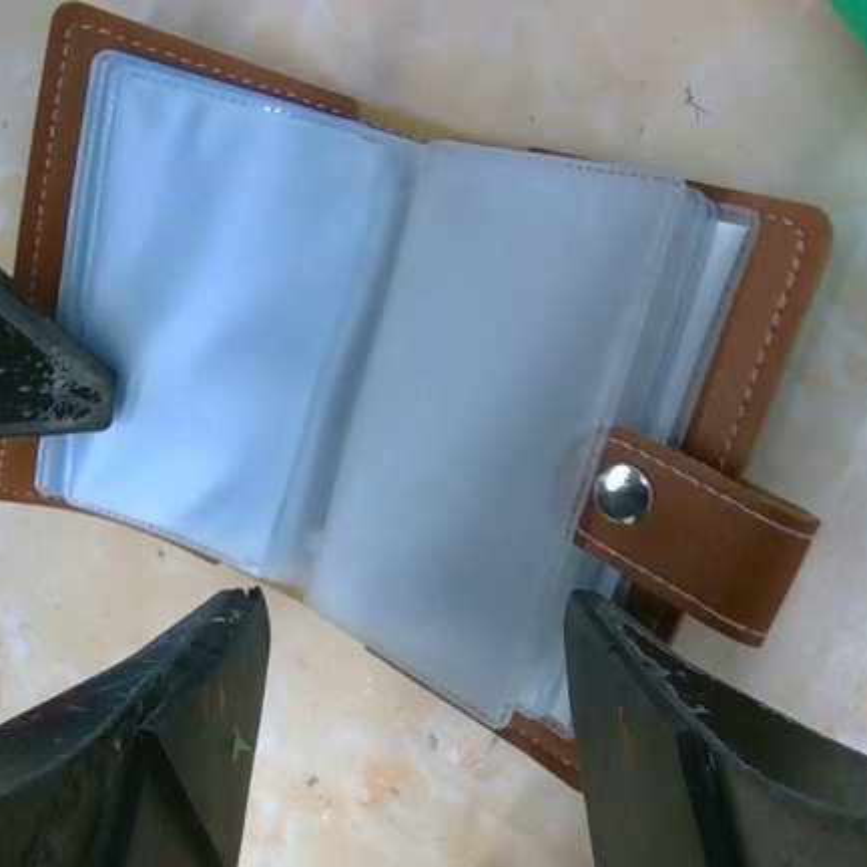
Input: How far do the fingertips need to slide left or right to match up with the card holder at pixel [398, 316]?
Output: Probably 2 millimetres to the left.
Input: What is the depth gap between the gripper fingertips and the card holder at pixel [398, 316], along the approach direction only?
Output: Still 50 millimetres.
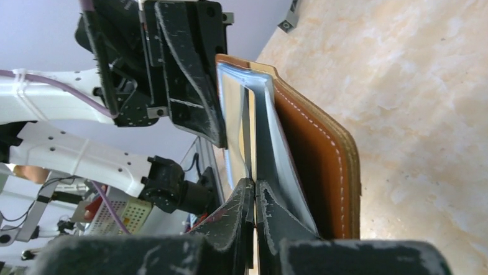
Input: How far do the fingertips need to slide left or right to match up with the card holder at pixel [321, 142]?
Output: Probably 25 millimetres to the right.
